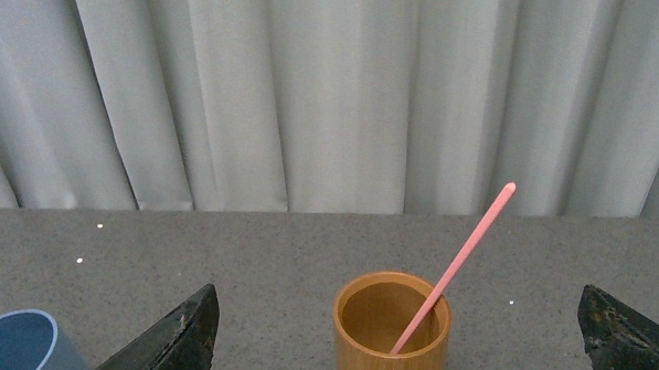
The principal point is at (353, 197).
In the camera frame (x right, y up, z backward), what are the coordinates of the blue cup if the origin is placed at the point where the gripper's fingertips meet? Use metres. (-0.216, -0.090, -0.191)
